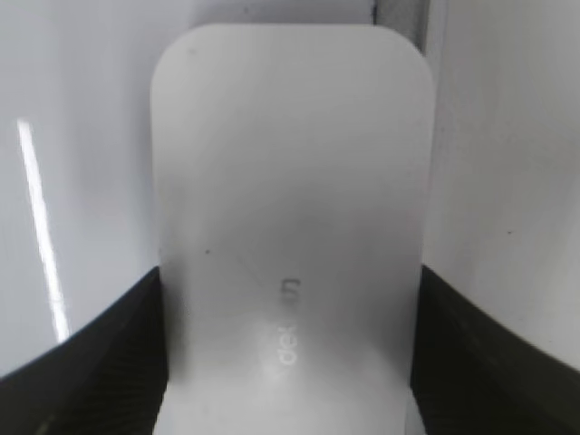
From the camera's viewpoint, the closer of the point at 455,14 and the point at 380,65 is the point at 380,65.
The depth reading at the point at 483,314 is 91mm.
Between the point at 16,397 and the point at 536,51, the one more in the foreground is the point at 16,397.
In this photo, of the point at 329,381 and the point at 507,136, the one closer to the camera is the point at 329,381.
